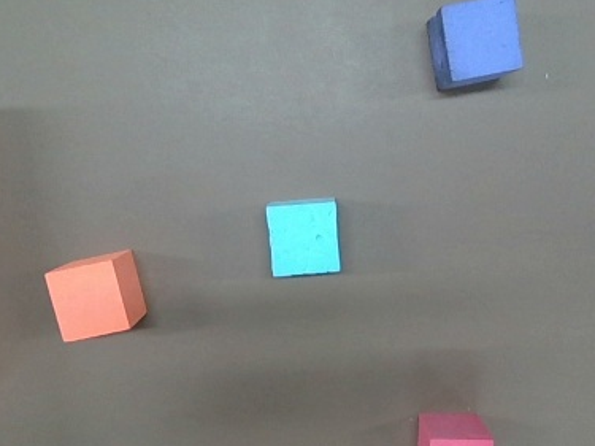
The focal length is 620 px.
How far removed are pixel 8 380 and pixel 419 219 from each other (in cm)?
42.6

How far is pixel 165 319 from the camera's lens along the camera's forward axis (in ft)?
1.925

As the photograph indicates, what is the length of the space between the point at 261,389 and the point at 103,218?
0.220 meters

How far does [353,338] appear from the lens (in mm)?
585

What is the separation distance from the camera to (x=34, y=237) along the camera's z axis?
581mm

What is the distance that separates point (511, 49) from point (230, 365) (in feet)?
1.225

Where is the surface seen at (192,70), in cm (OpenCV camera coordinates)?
(-9.2, -13.3, 56.3)

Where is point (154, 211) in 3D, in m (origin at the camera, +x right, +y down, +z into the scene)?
(-0.131, -0.009, 0.576)

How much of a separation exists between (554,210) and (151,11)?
15.91 inches

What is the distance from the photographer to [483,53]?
497 mm

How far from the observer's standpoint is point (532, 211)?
56.9 cm

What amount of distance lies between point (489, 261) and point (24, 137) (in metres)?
0.442

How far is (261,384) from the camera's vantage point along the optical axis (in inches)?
23.28

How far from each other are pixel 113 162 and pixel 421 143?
11.02 inches

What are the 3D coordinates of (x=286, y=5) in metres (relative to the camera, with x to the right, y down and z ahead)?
(-0.009, -0.188, 0.555)

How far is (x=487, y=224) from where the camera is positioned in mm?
571

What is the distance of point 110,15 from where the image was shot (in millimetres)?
559

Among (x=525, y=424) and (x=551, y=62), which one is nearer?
(x=551, y=62)

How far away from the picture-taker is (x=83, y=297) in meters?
0.524
